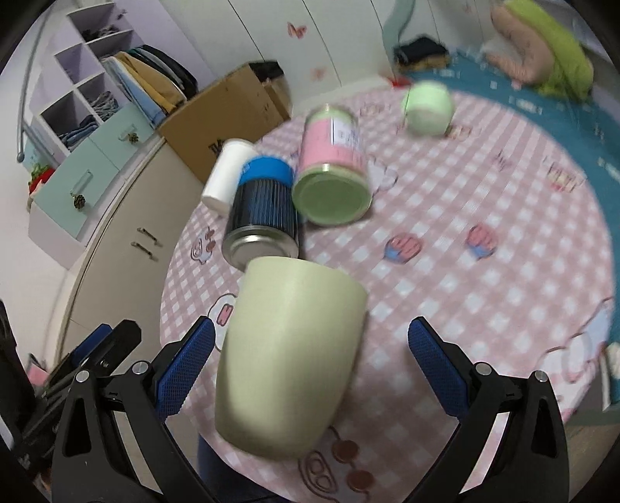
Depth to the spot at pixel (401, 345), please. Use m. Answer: About 0.142 m.
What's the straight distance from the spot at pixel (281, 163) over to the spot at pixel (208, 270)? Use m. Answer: About 0.151 m.
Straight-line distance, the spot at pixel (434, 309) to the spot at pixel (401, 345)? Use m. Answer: About 0.034 m.
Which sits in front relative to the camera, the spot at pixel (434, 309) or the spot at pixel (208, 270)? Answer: The spot at pixel (434, 309).
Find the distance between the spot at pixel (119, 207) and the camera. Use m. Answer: About 0.642 m.
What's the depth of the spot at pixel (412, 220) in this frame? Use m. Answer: About 0.192 m.
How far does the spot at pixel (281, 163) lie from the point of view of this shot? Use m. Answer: About 0.237 m.
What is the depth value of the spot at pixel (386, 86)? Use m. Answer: About 1.063 m.
